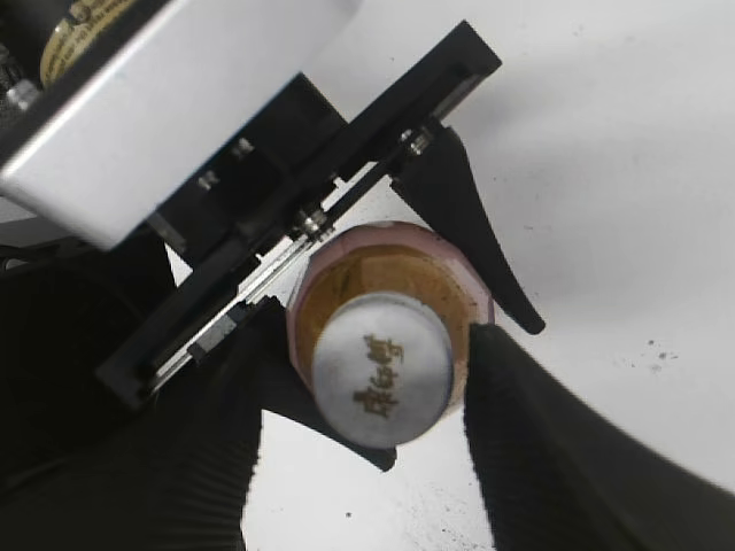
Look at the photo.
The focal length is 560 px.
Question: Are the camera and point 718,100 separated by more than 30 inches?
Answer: no

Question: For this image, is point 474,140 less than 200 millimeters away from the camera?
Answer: no

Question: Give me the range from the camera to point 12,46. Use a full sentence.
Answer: The range from the camera to point 12,46 is 16.4 centimeters.

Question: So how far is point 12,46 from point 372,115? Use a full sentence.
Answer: Taking depth into account, point 12,46 and point 372,115 are 10.6 centimeters apart.

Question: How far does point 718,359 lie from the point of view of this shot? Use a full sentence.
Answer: In this image, the depth of point 718,359 is roughly 30.8 centimeters.

